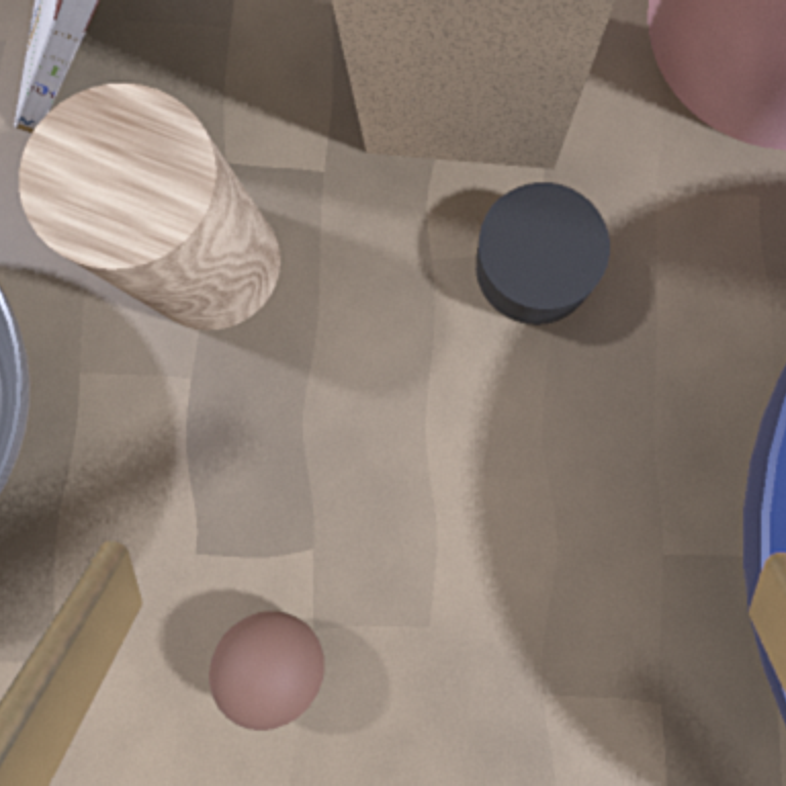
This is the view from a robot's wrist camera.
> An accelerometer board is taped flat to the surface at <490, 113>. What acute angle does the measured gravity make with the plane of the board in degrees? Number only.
0
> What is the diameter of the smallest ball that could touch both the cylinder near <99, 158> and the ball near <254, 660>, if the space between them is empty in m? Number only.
0.084
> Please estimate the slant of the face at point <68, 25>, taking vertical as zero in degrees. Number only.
0
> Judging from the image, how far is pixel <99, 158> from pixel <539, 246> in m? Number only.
0.112
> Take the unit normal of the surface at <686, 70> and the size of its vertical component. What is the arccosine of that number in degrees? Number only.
89
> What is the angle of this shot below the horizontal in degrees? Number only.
82
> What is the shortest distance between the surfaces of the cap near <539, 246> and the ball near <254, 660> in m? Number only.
0.105
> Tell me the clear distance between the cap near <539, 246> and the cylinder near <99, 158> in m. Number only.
0.061
